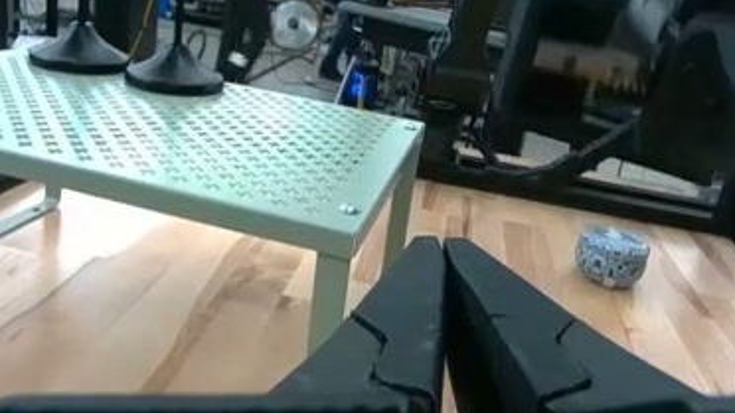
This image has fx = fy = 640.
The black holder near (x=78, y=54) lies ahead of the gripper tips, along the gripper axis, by 38 cm.
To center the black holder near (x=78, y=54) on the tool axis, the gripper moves 24 cm left and 4 cm down.
